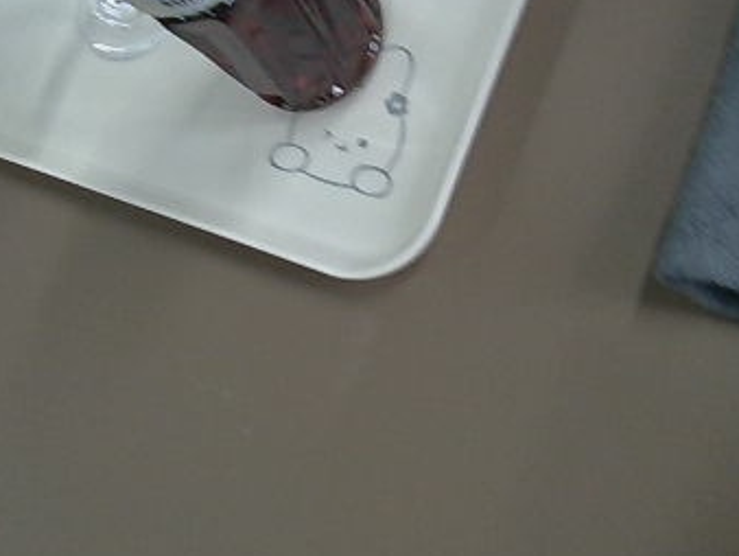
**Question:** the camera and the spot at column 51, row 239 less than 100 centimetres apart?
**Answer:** yes

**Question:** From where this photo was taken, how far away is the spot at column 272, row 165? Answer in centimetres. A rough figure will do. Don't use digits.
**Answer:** forty-three centimetres

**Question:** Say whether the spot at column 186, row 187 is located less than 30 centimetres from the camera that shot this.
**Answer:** no

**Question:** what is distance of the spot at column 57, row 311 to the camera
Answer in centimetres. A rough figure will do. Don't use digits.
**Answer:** forty-six centimetres

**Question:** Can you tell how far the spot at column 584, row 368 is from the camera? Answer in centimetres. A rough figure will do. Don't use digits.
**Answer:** thirty-six centimetres

